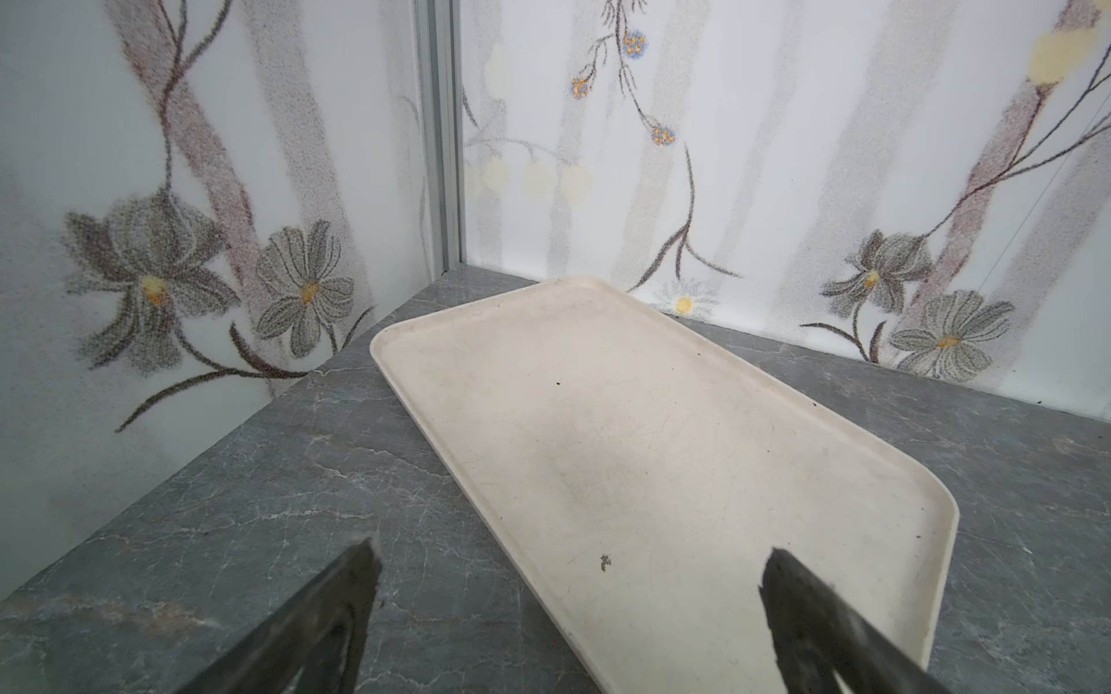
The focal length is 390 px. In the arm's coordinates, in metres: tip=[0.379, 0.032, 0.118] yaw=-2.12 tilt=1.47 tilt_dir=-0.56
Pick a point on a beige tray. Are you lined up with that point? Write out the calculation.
Beige tray: pixel (626, 451)
Where the gripper would land if it went straight down: below the image
Error right in the image ≈ 0.057 m
Error up in the image ≈ 0.142 m
Image right, in the arm's axes = (cos(yaw), sin(yaw)) = (cos(-2.12), sin(-2.12)) = (-0.522, -0.853)
Image up, in the arm's axes = (-sin(yaw), cos(yaw)) = (0.853, -0.522)
Move = error right × image right + error up × image up = 0.057 × (-0.522, -0.853) + 0.142 × (0.853, -0.522) = (0.091, -0.123) m
Goal = tip + move = (0.379, 0.032) + (0.091, -0.123) = (0.470, -0.091) m
Length of the move = √(0.091² + (-0.123)²) = 0.153 m
Lined up (within 0.02 m)? 0.153 ≥ 0.02, so no
